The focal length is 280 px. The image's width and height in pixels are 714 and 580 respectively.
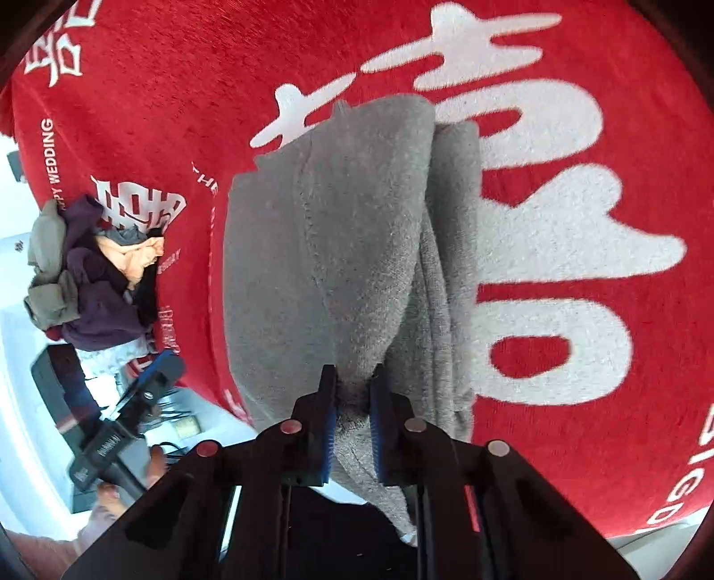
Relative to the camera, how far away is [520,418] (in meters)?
0.122

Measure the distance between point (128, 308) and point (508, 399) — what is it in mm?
888

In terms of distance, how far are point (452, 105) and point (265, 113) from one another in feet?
0.759

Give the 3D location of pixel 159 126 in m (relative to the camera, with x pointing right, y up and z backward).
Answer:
(-0.278, 0.256, -0.259)

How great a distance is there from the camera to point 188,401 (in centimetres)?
235.1

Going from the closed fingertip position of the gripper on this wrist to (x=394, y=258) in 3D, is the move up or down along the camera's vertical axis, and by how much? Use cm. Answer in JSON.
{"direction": "up", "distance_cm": 5.4}

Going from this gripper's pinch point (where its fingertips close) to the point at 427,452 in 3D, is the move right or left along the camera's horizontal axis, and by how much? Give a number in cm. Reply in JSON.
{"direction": "right", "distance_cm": 2.0}

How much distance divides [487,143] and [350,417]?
0.164 m

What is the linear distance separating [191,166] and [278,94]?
0.238m

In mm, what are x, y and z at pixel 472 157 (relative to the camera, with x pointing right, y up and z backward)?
(59, 71, -110)

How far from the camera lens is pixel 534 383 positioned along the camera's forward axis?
0.383ft

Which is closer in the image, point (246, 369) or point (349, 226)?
point (349, 226)

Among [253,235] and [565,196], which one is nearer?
[565,196]

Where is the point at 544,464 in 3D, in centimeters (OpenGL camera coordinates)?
(11.4, -9.5, -11.1)

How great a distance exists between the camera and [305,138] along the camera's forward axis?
0.159 meters

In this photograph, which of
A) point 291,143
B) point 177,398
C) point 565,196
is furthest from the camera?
point 177,398

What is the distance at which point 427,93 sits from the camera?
0.145m

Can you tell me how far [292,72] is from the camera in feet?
0.675

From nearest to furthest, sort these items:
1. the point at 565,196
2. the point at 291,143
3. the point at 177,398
the point at 565,196 → the point at 291,143 → the point at 177,398

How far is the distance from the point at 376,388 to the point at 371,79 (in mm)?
236

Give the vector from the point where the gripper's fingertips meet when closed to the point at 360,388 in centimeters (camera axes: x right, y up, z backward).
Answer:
(0.3, 0.1, 1.7)

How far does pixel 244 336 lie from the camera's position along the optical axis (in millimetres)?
194

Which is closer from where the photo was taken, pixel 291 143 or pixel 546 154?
pixel 546 154

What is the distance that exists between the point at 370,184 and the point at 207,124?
0.315 metres

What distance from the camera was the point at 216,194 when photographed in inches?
16.22

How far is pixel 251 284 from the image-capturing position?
19.0 cm

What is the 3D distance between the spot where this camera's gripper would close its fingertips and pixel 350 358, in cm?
2.1
